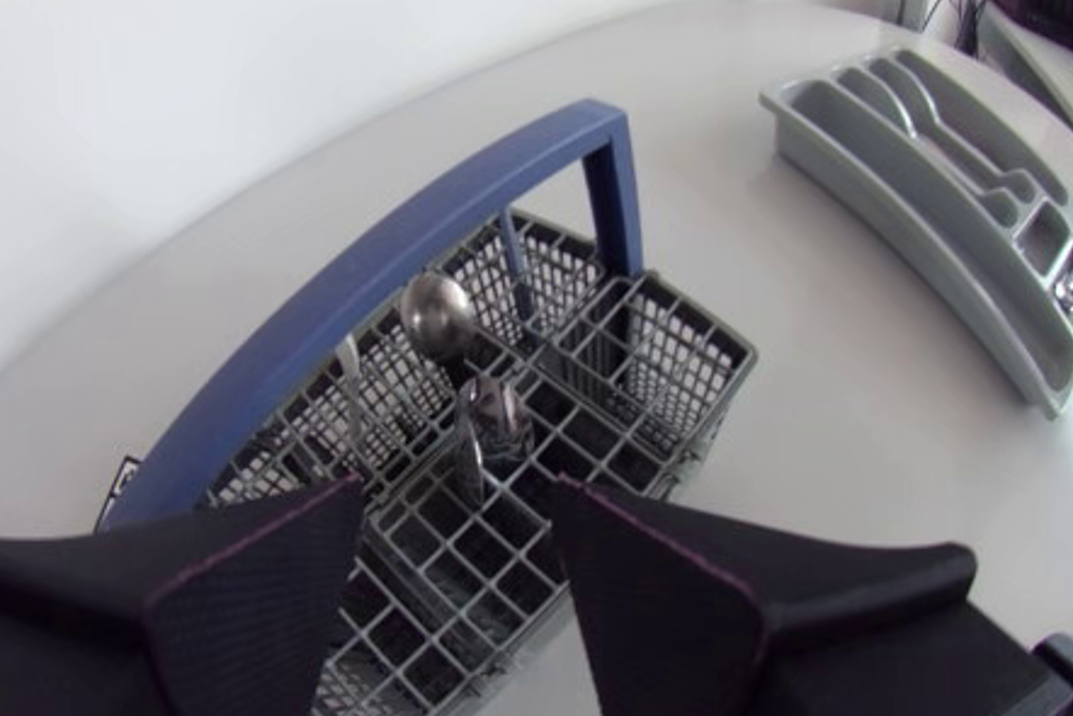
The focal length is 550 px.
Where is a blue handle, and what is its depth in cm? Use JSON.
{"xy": [375, 256], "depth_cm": 13.1}
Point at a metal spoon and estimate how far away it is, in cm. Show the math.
Pixel: (438, 319)
Edge pixels: (418, 350), (466, 302)
Apparent size = sqrt((466 - 418)**2 + (350 - 302)**2) = 68 px
Real size ~ 2.7 cm
Distance = focal length * real size / apparent size = 550 * 2.7 / 68 = 21.8 cm
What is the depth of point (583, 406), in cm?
20.2
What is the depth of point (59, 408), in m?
0.453
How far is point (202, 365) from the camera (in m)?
0.430
